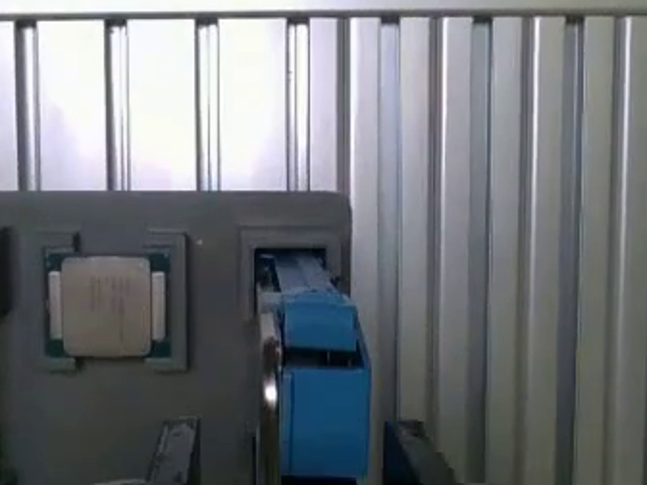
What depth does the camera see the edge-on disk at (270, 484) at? around 0.186 meters
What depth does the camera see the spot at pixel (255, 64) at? around 0.322 meters
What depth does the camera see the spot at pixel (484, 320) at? around 0.348 meters
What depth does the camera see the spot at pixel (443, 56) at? around 0.332 meters
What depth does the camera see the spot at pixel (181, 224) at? around 0.317 meters
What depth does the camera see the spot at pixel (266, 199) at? around 0.322 meters
